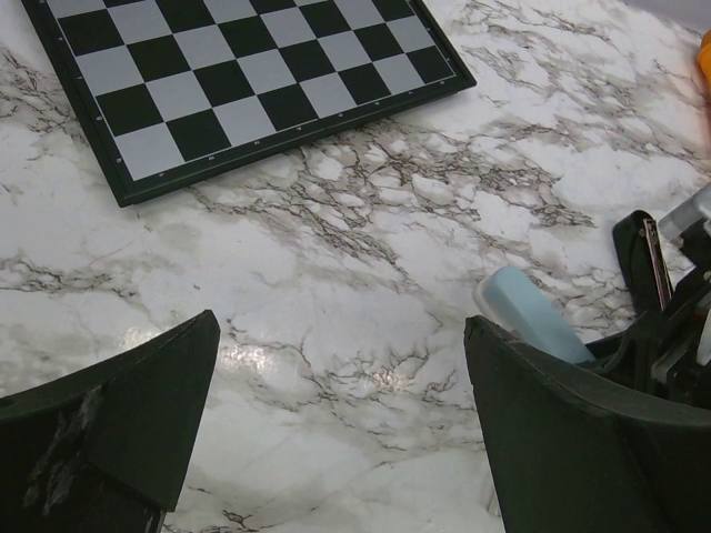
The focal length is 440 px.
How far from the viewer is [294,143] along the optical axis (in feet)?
1.090

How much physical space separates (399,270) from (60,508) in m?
0.286

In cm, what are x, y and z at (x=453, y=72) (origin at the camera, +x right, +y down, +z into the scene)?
(8.7, -18.1, 39.3)

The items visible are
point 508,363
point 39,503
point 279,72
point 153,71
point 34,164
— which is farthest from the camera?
point 279,72

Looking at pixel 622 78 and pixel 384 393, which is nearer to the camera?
pixel 384 393

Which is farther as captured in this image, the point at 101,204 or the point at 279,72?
the point at 279,72

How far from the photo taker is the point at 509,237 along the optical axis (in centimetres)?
37.9

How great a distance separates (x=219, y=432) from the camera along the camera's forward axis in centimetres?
27.7

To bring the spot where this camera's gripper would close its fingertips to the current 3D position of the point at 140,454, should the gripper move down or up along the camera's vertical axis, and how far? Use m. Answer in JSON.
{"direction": "down", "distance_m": 0.022}

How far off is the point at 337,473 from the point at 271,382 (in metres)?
0.074

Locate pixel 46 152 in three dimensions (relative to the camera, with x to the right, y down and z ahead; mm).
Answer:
(-220, -84, 303)

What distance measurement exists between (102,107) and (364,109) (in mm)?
193

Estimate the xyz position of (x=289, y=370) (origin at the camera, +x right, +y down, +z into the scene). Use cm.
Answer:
(-4.8, 6.8, 30.0)

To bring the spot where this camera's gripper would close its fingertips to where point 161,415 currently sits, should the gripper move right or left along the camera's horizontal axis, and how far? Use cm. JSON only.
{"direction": "left", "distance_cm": 4.2}

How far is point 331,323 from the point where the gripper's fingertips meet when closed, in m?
0.169

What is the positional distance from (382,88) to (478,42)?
0.495 ft

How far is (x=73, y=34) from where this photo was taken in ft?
1.029

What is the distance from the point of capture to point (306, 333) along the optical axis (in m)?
0.310

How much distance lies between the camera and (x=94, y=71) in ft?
1.012

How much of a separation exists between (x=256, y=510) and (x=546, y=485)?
0.234 meters

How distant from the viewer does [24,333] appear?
26.7 centimetres

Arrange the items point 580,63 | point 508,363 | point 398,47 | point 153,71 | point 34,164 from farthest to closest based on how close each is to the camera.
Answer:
1. point 580,63
2. point 398,47
3. point 153,71
4. point 34,164
5. point 508,363

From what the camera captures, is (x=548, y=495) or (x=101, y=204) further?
(x=101, y=204)

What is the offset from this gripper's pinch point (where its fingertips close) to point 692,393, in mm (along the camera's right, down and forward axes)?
(161, 38, 50)

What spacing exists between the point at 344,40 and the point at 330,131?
0.306 ft

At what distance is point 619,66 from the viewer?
0.489m

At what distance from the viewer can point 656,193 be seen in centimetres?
44.1
